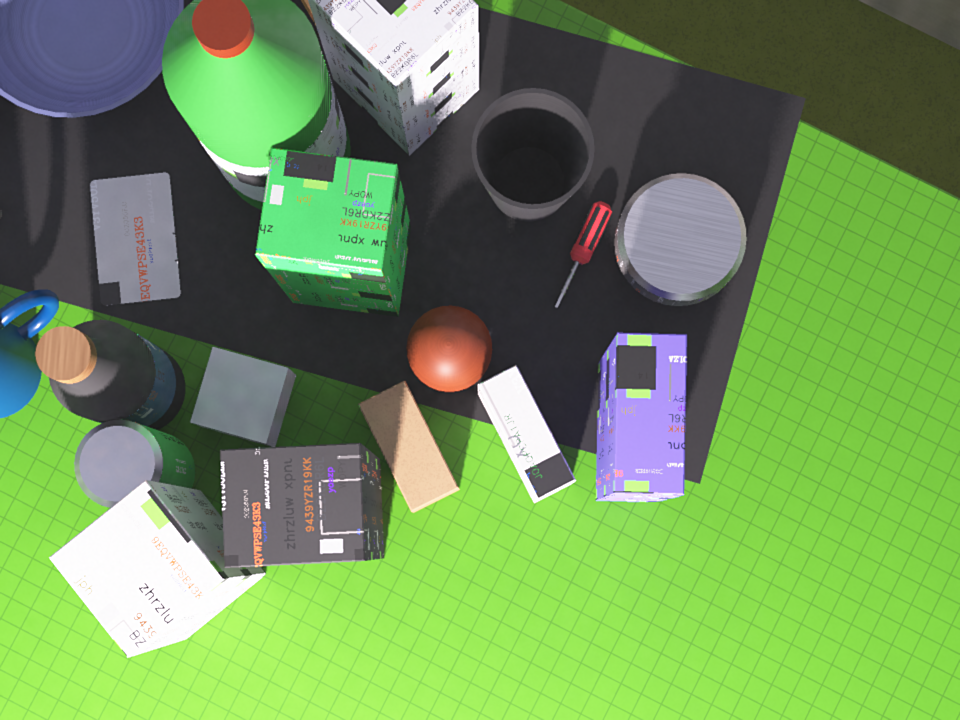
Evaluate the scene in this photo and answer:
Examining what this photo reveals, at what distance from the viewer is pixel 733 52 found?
1908 millimetres

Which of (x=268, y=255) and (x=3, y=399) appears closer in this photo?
(x=268, y=255)

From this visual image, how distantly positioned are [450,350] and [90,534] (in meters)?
0.273

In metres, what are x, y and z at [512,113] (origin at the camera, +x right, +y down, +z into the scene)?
(0.021, -0.157, 1.176)

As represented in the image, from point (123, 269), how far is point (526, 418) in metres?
0.300

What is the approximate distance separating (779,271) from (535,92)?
0.222 metres

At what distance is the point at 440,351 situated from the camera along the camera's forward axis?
1.184 m

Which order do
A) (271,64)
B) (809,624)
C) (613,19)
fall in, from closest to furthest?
(271,64), (809,624), (613,19)

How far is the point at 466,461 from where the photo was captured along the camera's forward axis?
1.233 m

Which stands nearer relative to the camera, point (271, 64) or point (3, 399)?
point (271, 64)

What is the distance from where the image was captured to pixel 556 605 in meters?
1.223

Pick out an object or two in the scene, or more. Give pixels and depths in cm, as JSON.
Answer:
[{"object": "card", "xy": [135, 239], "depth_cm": 124.7}, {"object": "box", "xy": [154, 566], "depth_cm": 102.4}]

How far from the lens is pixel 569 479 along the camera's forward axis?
115.4cm

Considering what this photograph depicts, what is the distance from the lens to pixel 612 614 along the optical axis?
122.3 cm

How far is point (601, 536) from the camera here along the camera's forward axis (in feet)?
4.029

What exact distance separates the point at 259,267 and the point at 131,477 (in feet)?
0.678

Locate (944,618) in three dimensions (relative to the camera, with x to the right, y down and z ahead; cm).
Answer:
(30.8, 17.1, 122.2)

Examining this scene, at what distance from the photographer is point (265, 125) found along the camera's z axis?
1.012 m
